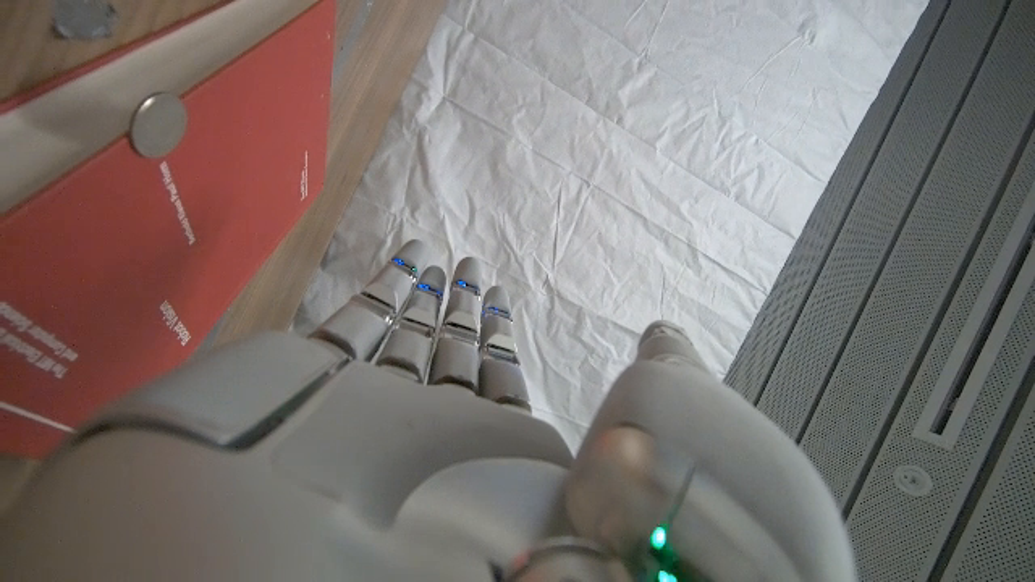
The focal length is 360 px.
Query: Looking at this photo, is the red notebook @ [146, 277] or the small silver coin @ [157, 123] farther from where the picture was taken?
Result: the red notebook
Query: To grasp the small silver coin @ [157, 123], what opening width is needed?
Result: about 2.4 centimeters
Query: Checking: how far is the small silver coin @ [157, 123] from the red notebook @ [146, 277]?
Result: about 7.2 centimeters
